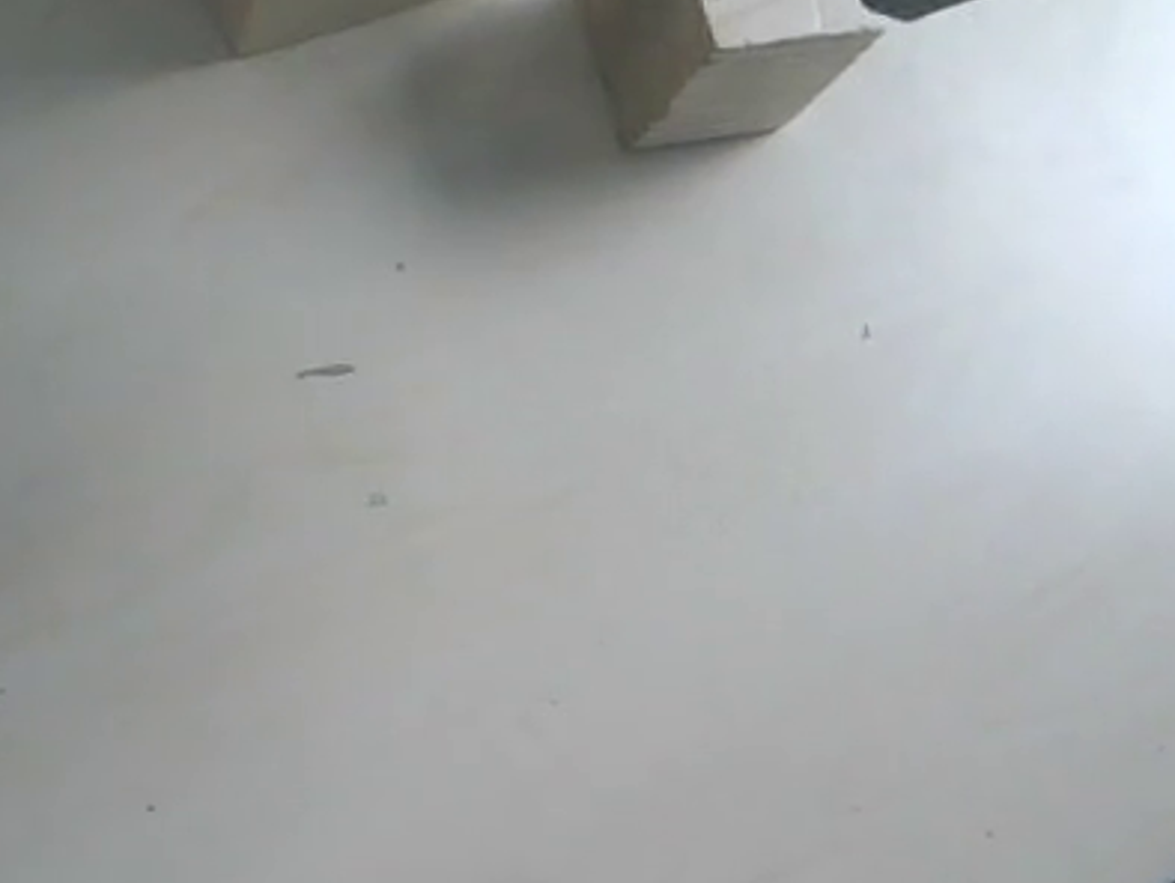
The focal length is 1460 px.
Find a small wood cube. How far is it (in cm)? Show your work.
Location: (711, 58)
Endpoints: (597, 62), (851, 62)
Size in the image = 851 − 597 = 254 px
Real size ≈ 6.2 cm
Distance from the camera = focal length × real size / size in the image = 1460 × 6.2 / 254 = 35.6 cm
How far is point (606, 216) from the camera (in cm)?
37.2
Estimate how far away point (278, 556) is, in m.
0.33
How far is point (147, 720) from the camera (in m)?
0.31
